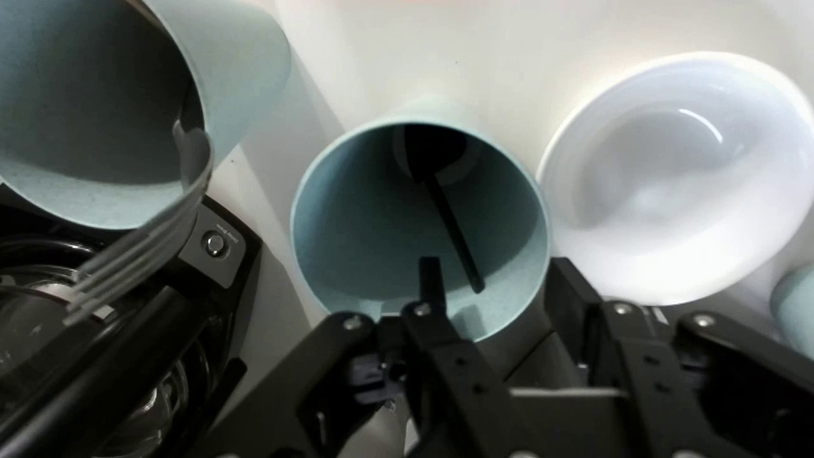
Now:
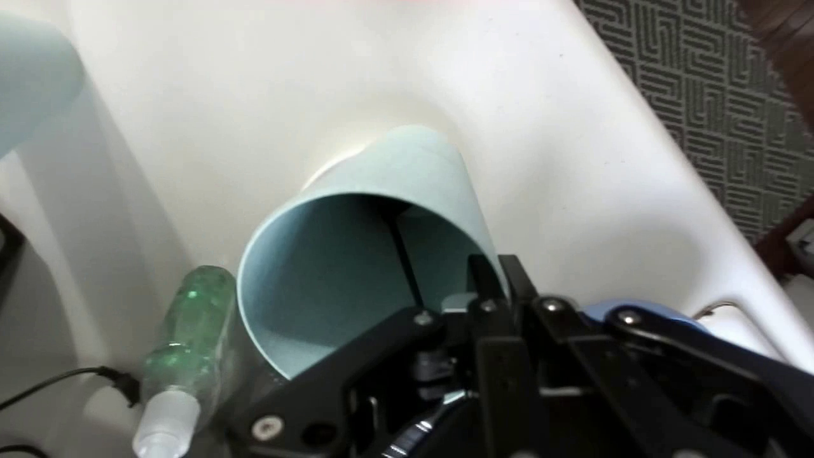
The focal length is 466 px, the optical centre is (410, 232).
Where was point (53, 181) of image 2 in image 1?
[274, 173]
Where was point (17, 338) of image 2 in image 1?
[264, 333]
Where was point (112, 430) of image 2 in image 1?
hidden
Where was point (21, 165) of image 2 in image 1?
[245, 160]
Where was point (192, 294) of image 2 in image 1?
hidden
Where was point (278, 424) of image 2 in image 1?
on the gripper
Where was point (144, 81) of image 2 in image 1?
[347, 40]
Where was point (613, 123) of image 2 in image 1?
out of view
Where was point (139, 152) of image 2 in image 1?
[351, 126]
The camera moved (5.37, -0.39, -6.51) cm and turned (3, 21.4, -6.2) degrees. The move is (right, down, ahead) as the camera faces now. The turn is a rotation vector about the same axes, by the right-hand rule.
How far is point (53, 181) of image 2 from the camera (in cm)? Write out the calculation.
Same point in image 1: (274, 173)
Lens distortion: small
Corrected for the turn = (274, 173) rotated by (-3, -21.4, 6.2) degrees = (61, 160)
Disparity in y = 160 - 181 = -21 px
Pixels from centre = 160 - 232 = -72 px
Depth = (focal length * move down - pixels from centre * move ahead) / disparity = (466 * (-0.39) - (-72) * (-6.51)) / (-21) = (-181.74 - 468.72) / (-21) = -650.46 / (-21) = 31.0 cm
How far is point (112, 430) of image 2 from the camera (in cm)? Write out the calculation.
Same point in image 1: hidden, so can't triangulate
Estimated depth: about 40.4 cm
